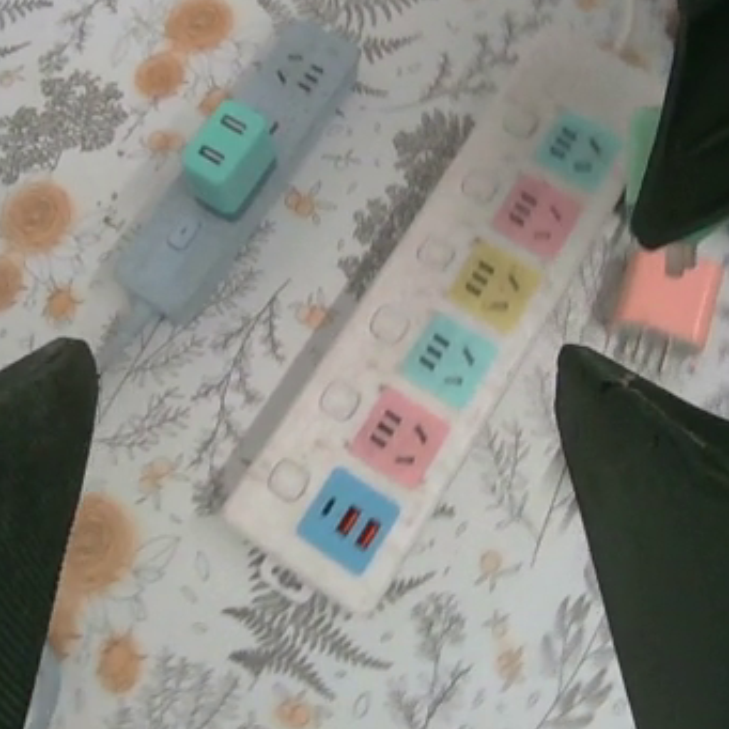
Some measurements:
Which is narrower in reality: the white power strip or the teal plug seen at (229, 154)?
the teal plug

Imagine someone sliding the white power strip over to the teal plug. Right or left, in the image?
left

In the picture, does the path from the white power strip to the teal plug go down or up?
up

